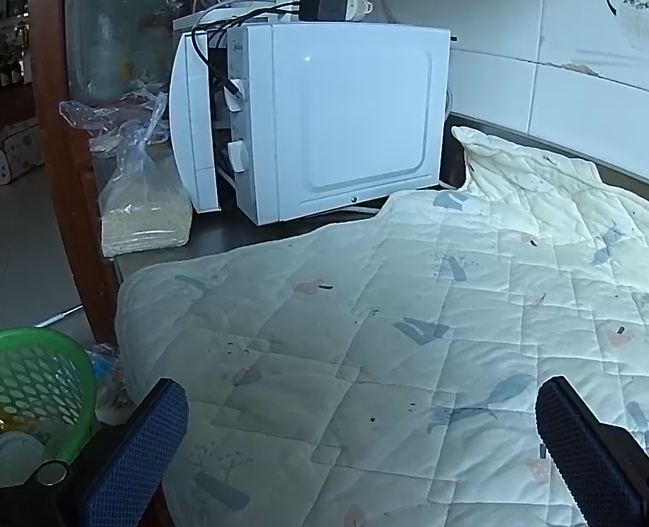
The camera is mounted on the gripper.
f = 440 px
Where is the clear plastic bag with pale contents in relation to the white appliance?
Next to it, on the left
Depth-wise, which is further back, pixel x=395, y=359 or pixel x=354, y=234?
pixel x=354, y=234
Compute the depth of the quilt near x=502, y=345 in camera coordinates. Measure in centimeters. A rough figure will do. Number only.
35
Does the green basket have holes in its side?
Yes, the green basket's side is full of holes.
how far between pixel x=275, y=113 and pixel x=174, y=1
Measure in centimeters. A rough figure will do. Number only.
97
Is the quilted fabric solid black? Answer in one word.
No
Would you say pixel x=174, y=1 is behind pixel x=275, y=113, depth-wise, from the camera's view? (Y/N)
Y
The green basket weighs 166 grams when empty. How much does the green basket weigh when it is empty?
The green basket weighs 166 grams when empty.
